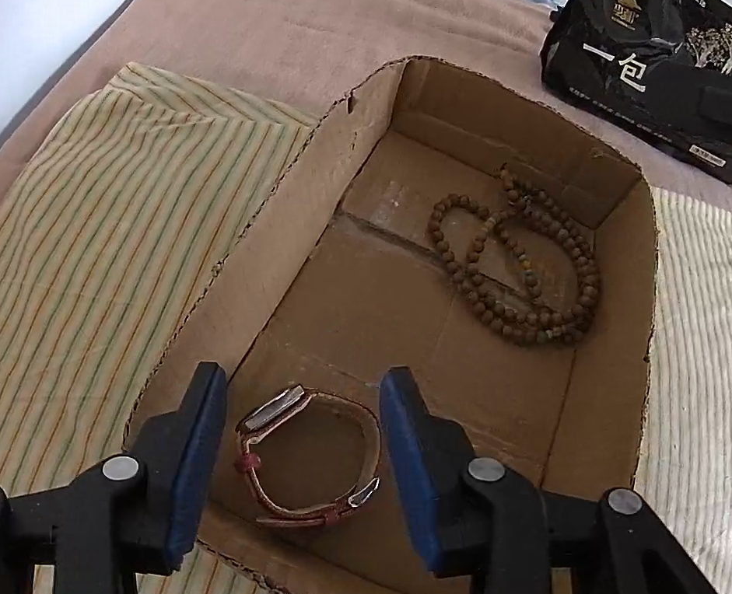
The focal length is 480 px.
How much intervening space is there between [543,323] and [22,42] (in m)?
0.398

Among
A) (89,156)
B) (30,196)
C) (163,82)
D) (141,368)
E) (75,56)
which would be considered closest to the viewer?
(141,368)

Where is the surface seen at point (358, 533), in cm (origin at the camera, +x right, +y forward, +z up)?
(0.0, 18.7, -10.1)

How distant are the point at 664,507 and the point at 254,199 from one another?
0.294m

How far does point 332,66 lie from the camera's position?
1.098 feet

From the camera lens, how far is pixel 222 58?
0.319 m

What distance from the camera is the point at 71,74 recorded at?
289 mm

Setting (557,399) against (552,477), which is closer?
(552,477)

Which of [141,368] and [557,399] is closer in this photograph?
[141,368]

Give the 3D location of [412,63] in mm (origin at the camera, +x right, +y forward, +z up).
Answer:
(30, 252, 133)

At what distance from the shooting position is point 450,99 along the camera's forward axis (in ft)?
0.875

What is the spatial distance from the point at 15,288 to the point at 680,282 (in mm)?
421

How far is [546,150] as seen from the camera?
0.266 meters

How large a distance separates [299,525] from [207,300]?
9.3cm

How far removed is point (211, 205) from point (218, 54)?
156 millimetres

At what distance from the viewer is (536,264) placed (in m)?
0.264

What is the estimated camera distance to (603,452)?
0.182 meters

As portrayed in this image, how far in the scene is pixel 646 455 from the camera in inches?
8.96

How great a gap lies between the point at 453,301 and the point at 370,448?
0.292 feet

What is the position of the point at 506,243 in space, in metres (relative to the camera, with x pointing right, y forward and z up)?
(0.081, 0.265, 0.029)

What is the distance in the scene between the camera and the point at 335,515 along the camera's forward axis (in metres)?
0.172

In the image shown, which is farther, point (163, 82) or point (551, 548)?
point (163, 82)

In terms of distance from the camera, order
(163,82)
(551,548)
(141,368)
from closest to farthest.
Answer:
(551,548), (141,368), (163,82)
